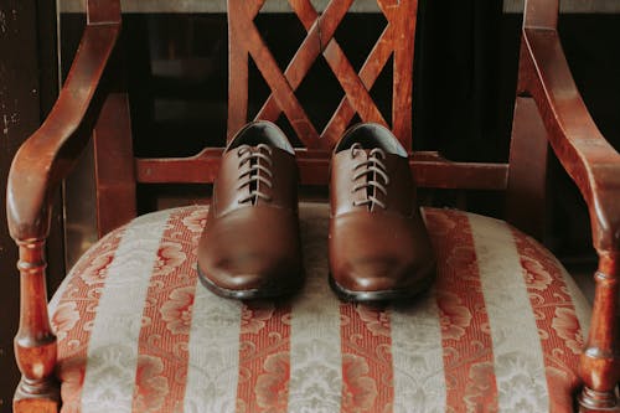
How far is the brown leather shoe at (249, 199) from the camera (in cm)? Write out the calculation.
Opposite edges: (250, 122), (250, 299)
Physical size across the line of sight ≈ 17.9 cm
Size in pixels = 299 - 122 = 177 px
Focal length ≈ 1380 px
Depth = focal length · physical size / size in pixels = 1380 · 17.9 / 177 = 139.6 cm
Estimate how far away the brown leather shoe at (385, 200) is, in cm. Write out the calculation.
Opposite edges: (382, 124), (381, 301)
Physical size across the line of sight ≈ 17.7 cm
Size in pixels = √((382 - 381)² + (301 - 124)²) = 177 px
Depth = focal length · physical size / size in pixels = 1380 · 17.7 / 177 = 138.0 cm
